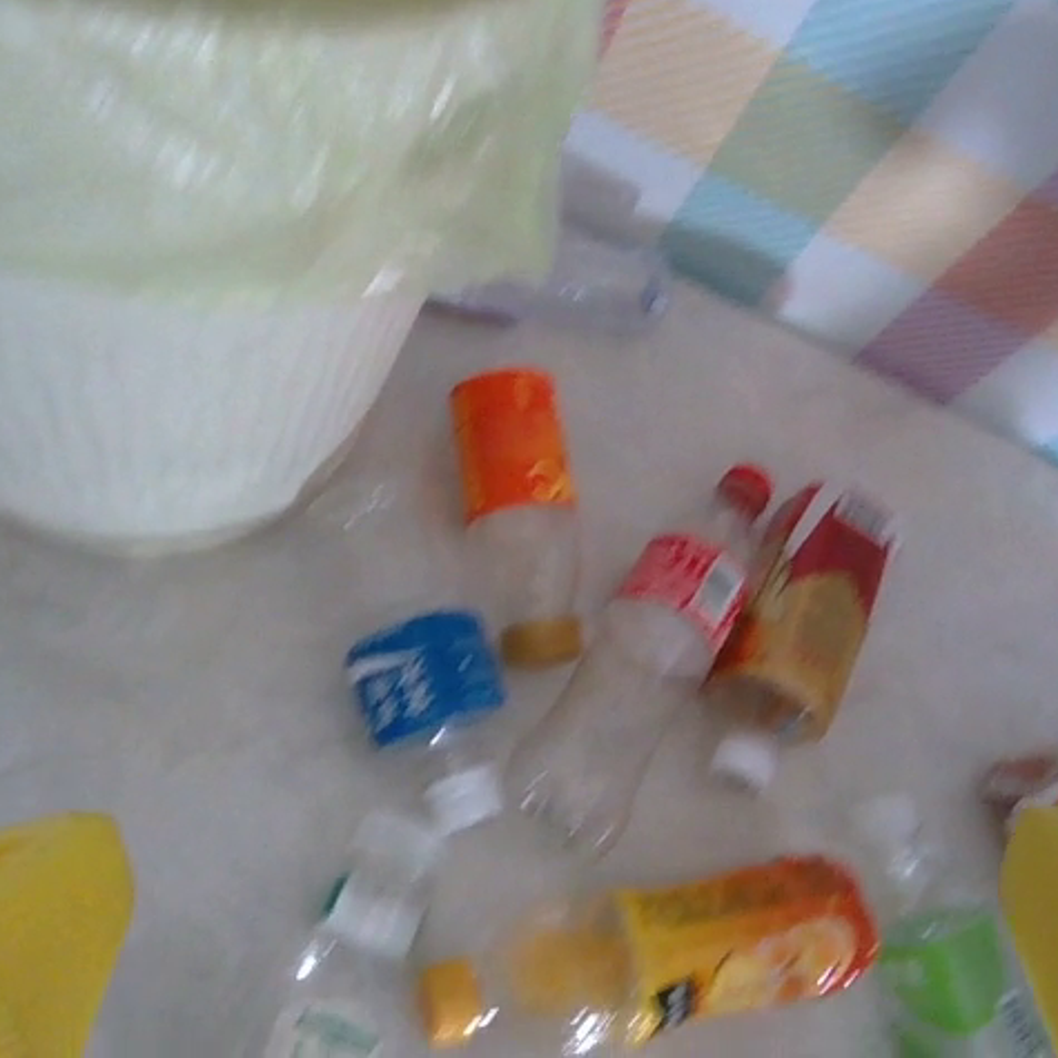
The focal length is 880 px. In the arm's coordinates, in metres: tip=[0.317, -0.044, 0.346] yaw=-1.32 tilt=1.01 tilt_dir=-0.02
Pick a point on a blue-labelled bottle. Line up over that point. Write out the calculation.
Blue-labelled bottle: pixel (422, 680)
Where the gripper would land: (254, 966)
Error right in the picture ≈ 0.046 m
Error up in the picture ≈ 0.107 m
Picture right, in the arm's axes = (cos(yaw), sin(yaw)) = (cos(-1.32), sin(-1.32)) = (0.248, -0.969)
Picture up, in the arm's axes = (-sin(yaw), cos(yaw)) = (0.969, 0.248)
Move = error right × picture right + error up × picture up = 0.046 × (0.248, -0.969) + 0.107 × (0.969, 0.248) = (0.115, -0.018) m
New position = tip + move = (0.317, -0.044) + (0.115, -0.018) = (0.432, -0.062) m
Length of the move = √(0.115² + (-0.018)²) = 0.116 m
Lined up already (within 0.02 m)? 0.116 ≥ 0.02, so no
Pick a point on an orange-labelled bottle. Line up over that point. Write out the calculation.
Orange-labelled bottle: pixel (515, 468)
Where the gripper would land: (254, 966)
Error right in the picture ≈ 0.085 m
Error up in the picture ≈ 0.220 m
Picture right, in the arm's axes = (cos(yaw), sin(yaw)) = (cos(-1.32), sin(-1.32)) = (0.248, -0.969)
Picture up, in the arm's axes = (-sin(yaw), cos(yaw)) = (0.969, 0.248)
Move = error right × picture right + error up × picture up = 0.085 × (0.248, -0.969) + 0.220 × (0.969, 0.248) = (0.234, -0.028) m
New position = tip + move = (0.317, -0.044) + (0.234, -0.028) = (0.551, -0.072) m
Length of the move = √(0.234² + (-0.028)²) = 0.236 m
Lined up already (within 0.02 m)? 0.236 ≥ 0.02, so no
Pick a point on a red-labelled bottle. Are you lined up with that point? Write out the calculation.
Red-labelled bottle: pixel (638, 680)
Where the gripper would land: (254, 966)
Error right in the picture ≈ 0.159 m
Error up in the picture ≈ 0.128 m
Picture right, in the arm's axes = (cos(yaw), sin(yaw)) = (cos(-1.32), sin(-1.32)) = (0.248, -0.969)
Picture up, in the arm's axes = (-sin(yaw), cos(yaw)) = (0.969, 0.248)
Move = error right × picture right + error up × picture up = 0.159 × (0.248, -0.969) + 0.128 × (0.969, 0.248) = (0.163, -0.122) m
New position = tip + move = (0.317, -0.044) + (0.163, -0.122) = (0.480, -0.166) m
Length of the move = √(0.163² + (-0.122)²) = 0.204 m
Lined up (within 0.02 m)? 0.204 ≥ 0.02, so no
